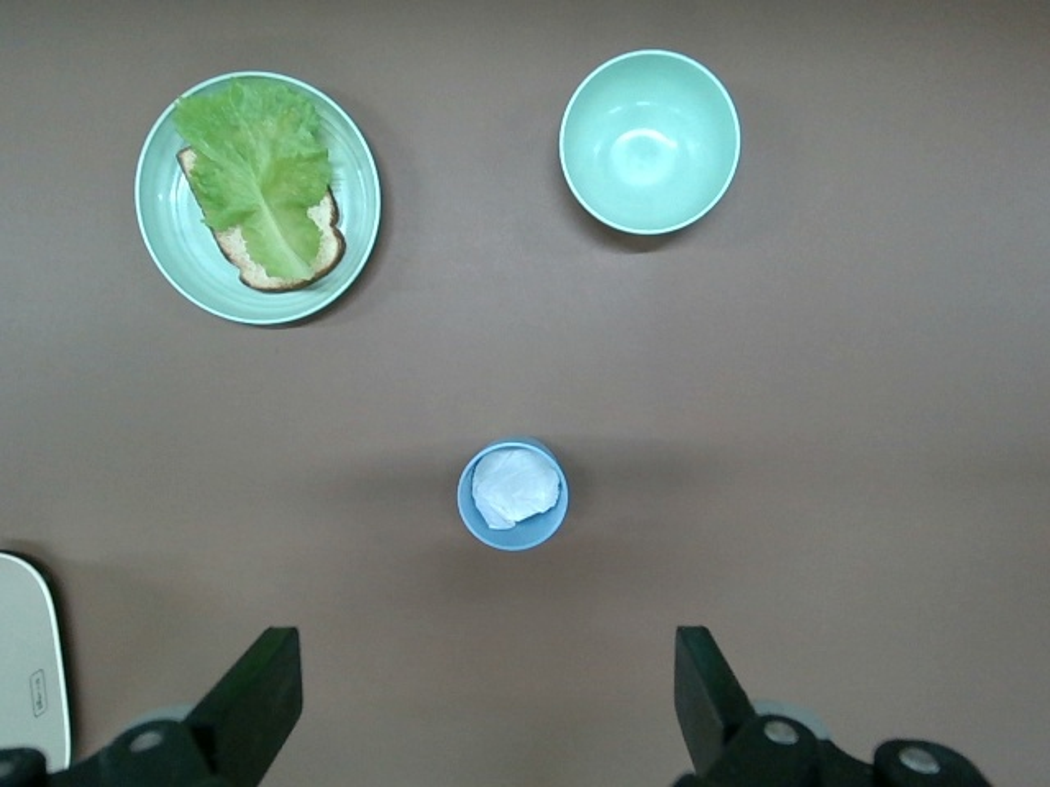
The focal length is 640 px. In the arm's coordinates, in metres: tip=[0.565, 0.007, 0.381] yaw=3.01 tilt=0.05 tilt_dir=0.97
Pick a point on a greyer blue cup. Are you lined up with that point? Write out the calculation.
Greyer blue cup: pixel (537, 528)
Going straight down, the gripper lands at: (527, 414)
Offset right in the picture ~ 0.007 m
Offset up in the picture ~ -0.078 m
Picture right, in the arm's axes = (cos(yaw), sin(yaw)) = (cos(3.01), sin(3.01)) = (-0.991, 0.131)
Picture up, in the arm's axes = (-sin(yaw), cos(yaw)) = (-0.131, -0.991)
Move = offset right * picture right + offset up * picture up = 0.007 * (-0.991, 0.131) + (-0.078) * (-0.131, -0.991) = (0.003, 0.078) m
Target = tip + move = (0.565, 0.007) + (0.003, 0.078) = (0.568, 0.085) m
Distance to move = sqrt(0.003**2 + 0.078**2) = 0.078 m
Lined up (within 0.02 m)? 0.078 >= 0.02, so no
